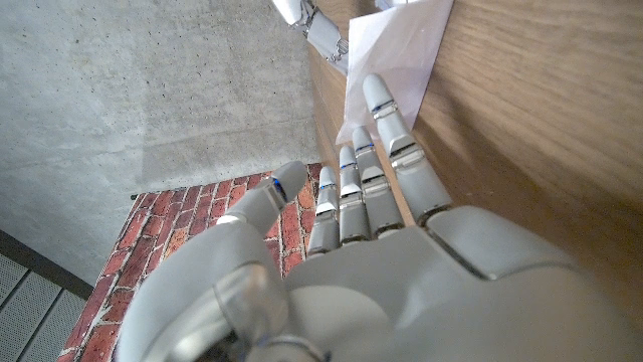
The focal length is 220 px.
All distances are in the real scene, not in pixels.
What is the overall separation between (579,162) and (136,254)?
104.7 centimetres

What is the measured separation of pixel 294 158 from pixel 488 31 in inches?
38.88

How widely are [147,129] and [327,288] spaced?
1.112m

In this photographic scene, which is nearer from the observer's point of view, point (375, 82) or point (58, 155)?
point (375, 82)

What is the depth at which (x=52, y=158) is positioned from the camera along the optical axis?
2.981 ft

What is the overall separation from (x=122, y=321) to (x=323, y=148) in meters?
0.800

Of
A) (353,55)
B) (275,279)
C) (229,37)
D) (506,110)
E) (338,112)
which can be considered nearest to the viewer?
(275,279)

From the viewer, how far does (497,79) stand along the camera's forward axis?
0.127 metres

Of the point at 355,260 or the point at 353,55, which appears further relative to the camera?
the point at 353,55

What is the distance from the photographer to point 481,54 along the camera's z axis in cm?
13.4

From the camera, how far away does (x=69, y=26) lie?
0.685m

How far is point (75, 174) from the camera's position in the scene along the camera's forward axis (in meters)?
0.966

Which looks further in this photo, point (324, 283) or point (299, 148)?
point (299, 148)

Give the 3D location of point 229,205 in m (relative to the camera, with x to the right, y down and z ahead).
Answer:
(-0.351, 0.069, 0.898)

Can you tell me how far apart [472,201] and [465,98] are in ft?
0.219

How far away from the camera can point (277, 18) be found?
756 millimetres

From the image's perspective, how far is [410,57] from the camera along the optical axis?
16.7 cm

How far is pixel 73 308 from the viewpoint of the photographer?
49.59 inches

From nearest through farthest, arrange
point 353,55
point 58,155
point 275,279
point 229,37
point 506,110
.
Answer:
1. point 275,279
2. point 506,110
3. point 353,55
4. point 229,37
5. point 58,155

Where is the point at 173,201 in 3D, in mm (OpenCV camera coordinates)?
(-620, 58, 966)

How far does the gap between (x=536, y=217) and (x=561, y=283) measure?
9.6 centimetres

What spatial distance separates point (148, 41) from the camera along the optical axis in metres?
0.737

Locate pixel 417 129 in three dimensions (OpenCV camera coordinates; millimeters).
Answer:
(96, -51, 214)
